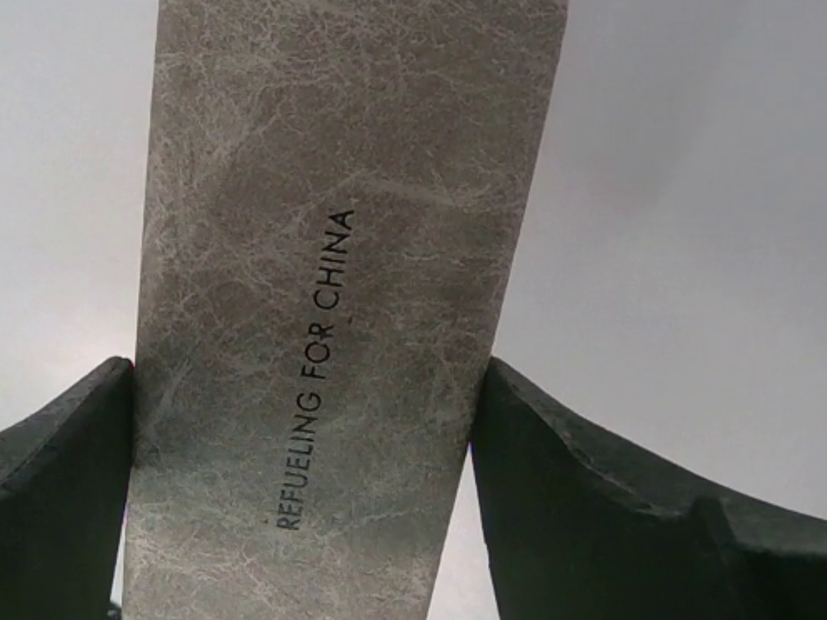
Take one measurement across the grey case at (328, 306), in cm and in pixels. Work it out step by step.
Actual size ≈ 6.3 cm
Opposite edges: (140, 289), (495, 322)
Size in the image = √((495 - 140)² + (322 - 289)²) = 357 px
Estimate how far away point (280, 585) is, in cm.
14.3
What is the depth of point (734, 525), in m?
0.066
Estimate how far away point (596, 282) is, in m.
0.260
